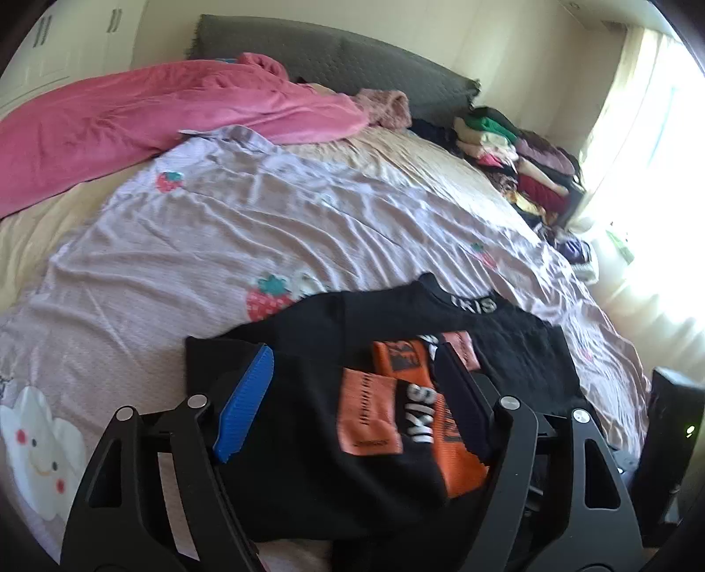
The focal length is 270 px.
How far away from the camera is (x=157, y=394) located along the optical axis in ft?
0.492

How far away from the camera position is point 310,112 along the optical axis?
2.342 ft

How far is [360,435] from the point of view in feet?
0.521

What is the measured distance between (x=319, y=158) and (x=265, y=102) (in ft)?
0.766

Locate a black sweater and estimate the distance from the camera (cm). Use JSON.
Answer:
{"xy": [308, 334], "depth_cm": 22.0}

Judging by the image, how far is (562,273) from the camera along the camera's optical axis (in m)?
0.575

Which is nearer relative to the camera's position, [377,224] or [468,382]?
[468,382]

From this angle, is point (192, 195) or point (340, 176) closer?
point (192, 195)

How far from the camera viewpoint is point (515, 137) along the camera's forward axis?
141.6cm

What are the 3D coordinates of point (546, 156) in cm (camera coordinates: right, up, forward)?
(136.2, 86.8, 139.7)

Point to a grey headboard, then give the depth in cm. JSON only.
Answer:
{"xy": [352, 57], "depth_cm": 139.7}

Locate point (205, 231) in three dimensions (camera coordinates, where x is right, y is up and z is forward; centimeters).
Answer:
(-17.6, 5.9, 28.9)

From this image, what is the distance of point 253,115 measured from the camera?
581 mm

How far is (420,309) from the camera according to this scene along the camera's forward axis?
28.4cm

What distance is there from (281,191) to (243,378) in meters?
0.350

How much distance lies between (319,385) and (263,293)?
108 mm

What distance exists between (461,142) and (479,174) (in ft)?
1.757

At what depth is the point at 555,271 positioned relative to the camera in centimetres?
57.5

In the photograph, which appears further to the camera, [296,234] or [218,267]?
[296,234]

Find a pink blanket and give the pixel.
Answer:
(131, 123)

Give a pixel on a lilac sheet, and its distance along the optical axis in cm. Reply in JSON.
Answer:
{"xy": [220, 242], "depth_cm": 28.2}
